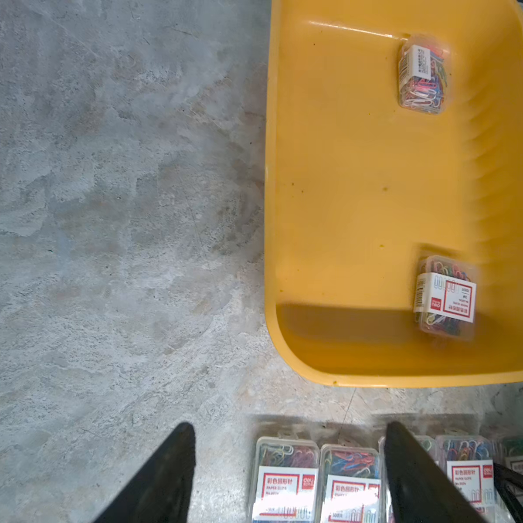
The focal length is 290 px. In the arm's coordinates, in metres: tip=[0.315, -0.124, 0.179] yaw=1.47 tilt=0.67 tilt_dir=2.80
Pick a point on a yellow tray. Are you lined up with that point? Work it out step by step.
Yellow tray: at (388, 182)
Going straight down, the gripper lands at: (253, 364)
Gap right in the image ≈ 0.138 m
Gap up in the image ≈ 0.170 m
Image right, in the arm's axes = (cos(yaw), sin(yaw)) = (cos(1.47), sin(1.47)) = (0.101, 0.995)
Image up, in the arm's axes = (-sin(yaw), cos(yaw)) = (-0.995, 0.101)
Move = gap right · image right + gap up · image up = 0.138 · (0.101, 0.995) + 0.170 · (-0.995, 0.101) = (-0.155, 0.154) m
New position = tip + move = (0.315, -0.124) + (-0.155, 0.154) = (0.160, 0.030) m
Distance to move = √((-0.155)² + 0.154²) = 0.218 m
Lined up (within 0.02 m)? 0.218 ≥ 0.02, so no
